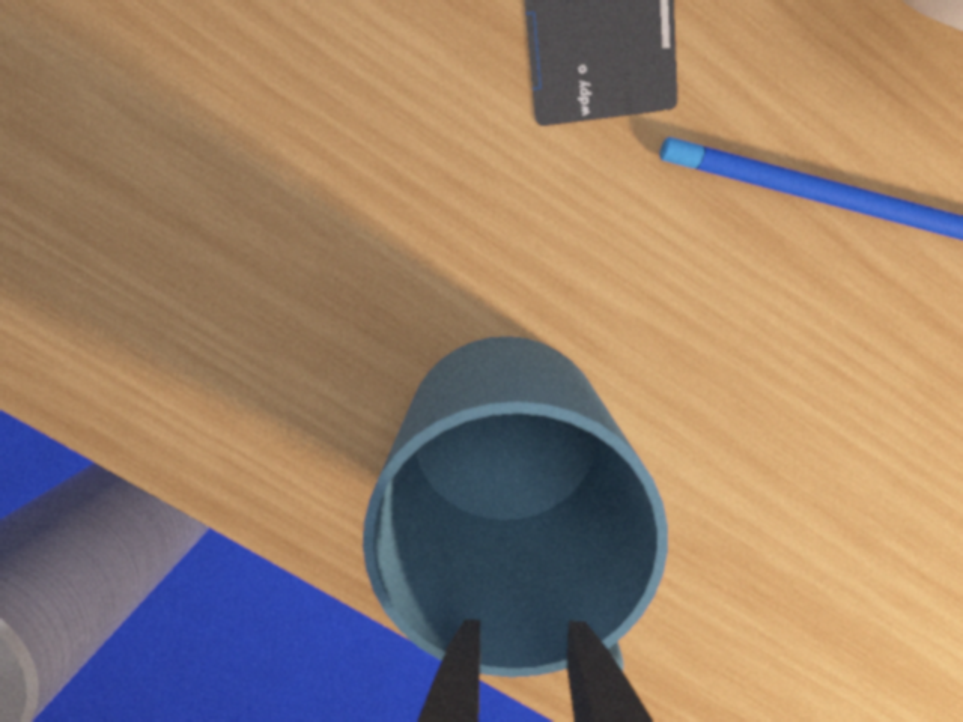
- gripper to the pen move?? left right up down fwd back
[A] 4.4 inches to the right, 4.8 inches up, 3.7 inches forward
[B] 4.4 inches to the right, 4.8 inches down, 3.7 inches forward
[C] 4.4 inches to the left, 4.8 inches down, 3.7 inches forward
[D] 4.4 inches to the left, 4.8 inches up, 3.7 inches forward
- A
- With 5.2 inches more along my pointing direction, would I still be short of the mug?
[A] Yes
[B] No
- B
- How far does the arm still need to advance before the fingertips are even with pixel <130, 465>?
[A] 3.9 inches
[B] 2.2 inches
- A
